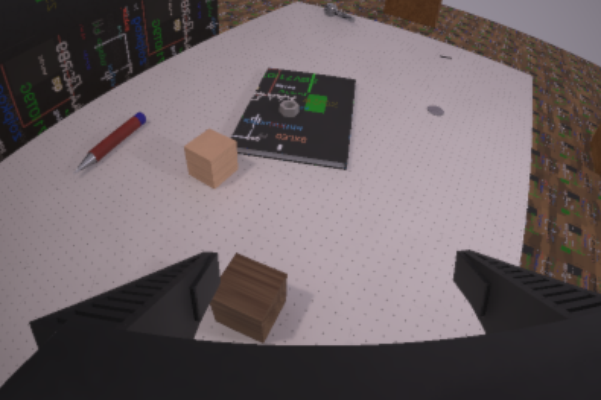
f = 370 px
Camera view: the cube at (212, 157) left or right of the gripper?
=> Left
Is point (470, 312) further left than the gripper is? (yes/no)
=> No
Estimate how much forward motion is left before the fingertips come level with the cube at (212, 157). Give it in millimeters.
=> Approximately 191 millimeters
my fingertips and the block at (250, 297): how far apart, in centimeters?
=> Approximately 10.9 centimeters
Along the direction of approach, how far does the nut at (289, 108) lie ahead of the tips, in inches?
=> Approximately 11.6 inches
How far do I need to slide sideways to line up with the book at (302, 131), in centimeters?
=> Left: 2.5 centimeters
